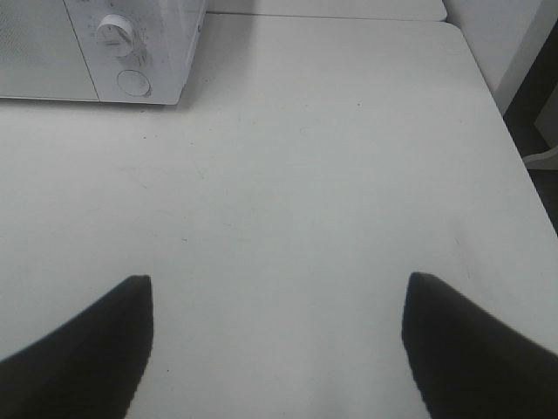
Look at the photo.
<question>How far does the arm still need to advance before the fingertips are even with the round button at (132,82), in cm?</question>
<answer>40.9 centimeters</answer>
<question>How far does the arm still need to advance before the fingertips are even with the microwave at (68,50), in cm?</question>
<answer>39.2 centimeters</answer>
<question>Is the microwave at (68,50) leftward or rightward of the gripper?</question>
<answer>Left</answer>
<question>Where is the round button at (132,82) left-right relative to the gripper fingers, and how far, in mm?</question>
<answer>157 millimeters left</answer>
